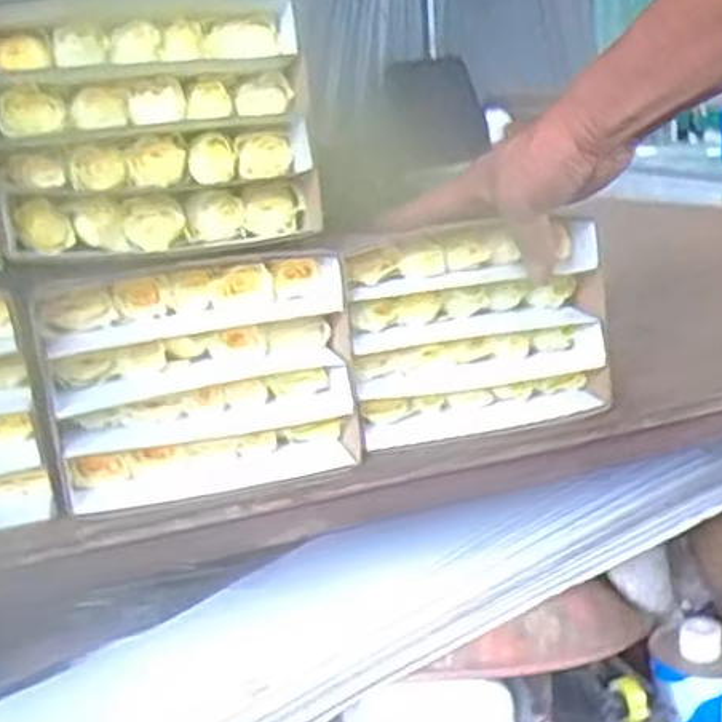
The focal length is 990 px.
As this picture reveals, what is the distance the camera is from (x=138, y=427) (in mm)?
595

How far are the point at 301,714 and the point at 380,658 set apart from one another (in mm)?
82

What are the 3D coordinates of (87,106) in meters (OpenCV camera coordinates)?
(-0.157, -0.146, 0.568)

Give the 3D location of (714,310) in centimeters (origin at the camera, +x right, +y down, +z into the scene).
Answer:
(31.7, -4.5, 87.6)

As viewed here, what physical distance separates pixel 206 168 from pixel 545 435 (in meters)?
0.272

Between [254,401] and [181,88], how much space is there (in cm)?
19.6

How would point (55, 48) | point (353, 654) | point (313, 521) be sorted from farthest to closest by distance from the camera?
point (353, 654)
point (313, 521)
point (55, 48)

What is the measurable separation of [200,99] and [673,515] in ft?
1.924

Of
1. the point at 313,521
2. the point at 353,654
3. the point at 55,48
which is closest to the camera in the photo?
the point at 55,48

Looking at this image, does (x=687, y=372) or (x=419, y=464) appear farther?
(x=687, y=372)

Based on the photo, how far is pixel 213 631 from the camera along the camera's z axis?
88.0cm

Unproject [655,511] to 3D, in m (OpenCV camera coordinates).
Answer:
(0.273, 0.140, 0.910)

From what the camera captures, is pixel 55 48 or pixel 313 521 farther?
pixel 313 521

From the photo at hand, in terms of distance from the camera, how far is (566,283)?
2.152 feet

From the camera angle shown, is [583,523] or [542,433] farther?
[583,523]

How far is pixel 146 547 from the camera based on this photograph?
57.6cm

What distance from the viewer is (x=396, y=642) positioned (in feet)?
2.855

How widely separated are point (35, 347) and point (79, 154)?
11.0 centimetres

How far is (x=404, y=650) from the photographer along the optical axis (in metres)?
0.867

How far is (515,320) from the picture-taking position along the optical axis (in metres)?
0.679

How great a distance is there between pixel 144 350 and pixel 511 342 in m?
0.241

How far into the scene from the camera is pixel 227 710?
2.731ft

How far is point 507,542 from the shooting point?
0.893 metres
